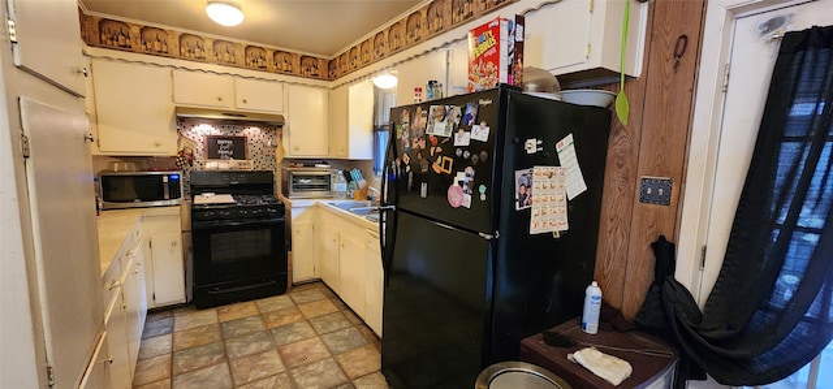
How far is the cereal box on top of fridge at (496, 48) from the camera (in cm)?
138.0
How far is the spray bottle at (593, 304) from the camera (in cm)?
149.4
